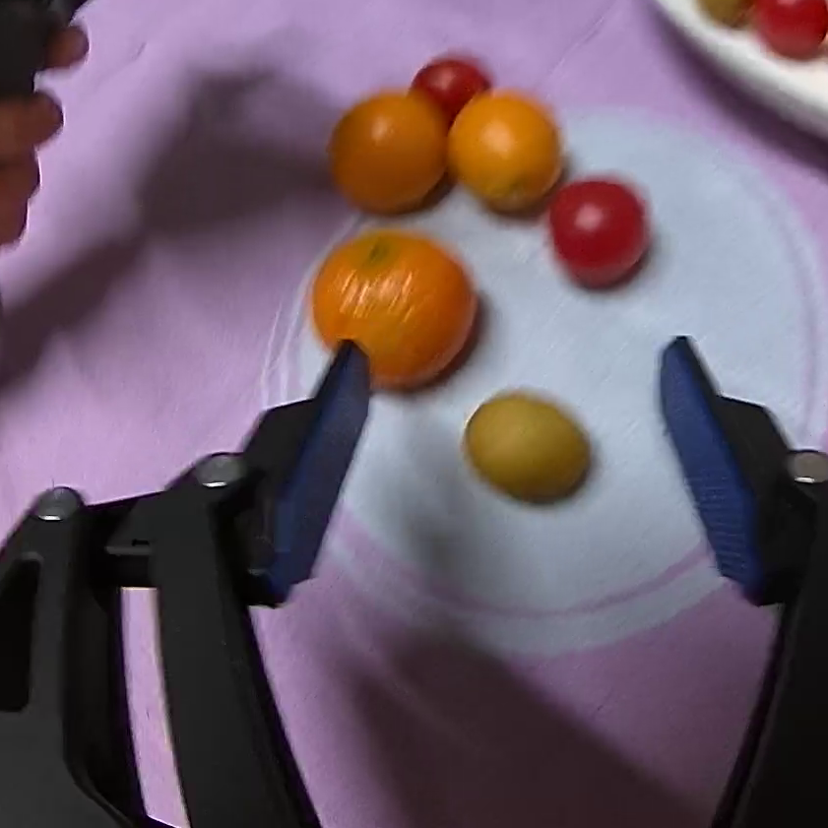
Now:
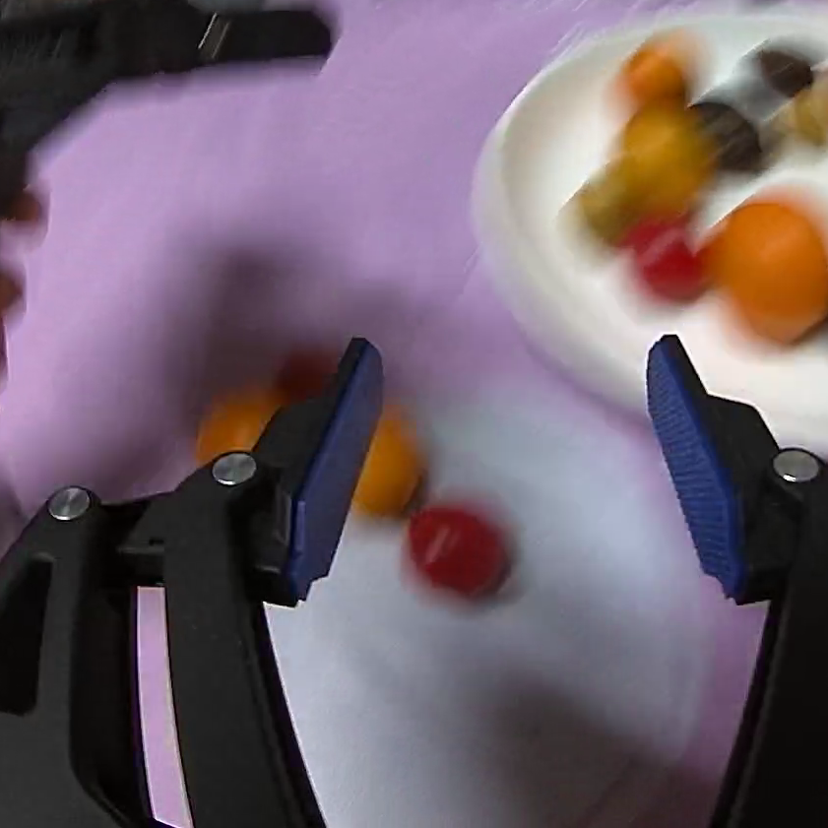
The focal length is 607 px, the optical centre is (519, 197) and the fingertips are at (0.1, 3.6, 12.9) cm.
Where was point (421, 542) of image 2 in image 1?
[565, 219]
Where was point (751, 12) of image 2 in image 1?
out of view
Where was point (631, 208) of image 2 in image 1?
out of view
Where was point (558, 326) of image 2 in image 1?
[704, 41]
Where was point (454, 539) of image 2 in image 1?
[600, 213]
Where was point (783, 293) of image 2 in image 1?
out of view
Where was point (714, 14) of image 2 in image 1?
out of view
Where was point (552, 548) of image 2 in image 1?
[688, 244]
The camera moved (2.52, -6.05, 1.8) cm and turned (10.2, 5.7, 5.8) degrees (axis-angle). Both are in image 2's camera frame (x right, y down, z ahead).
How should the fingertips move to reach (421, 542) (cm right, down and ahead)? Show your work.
In image 1: (565, 219)
Lens distortion: too large to triangulate
Estimated depth ≈ 13.9 cm
Right of the camera ≈ -2.5 cm
Down from the camera ≈ 9.0 cm
From the fingertips = (right, down, depth) − fingertips = (-2.5, 9.0, 13.9) − (0.1, 3.6, 12.9) = (-2.6, 5.4, 1.0) cm
Is that point where the fingertips would close? no
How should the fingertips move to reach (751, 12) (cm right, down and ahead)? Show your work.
In image 1: out of view, so can't triangulate
Estimated depth ≈ 30.7 cm
Right of the camera ≈ 12.8 cm
Down from the camera ≈ -10.2 cm
From the fingertips = (right, down, depth) − fingertips = (12.8, -10.2, 30.7) − (0.1, 3.6, 12.9) = (12.7, -13.8, 17.8) cm
Is that point where the fingertips would close? no
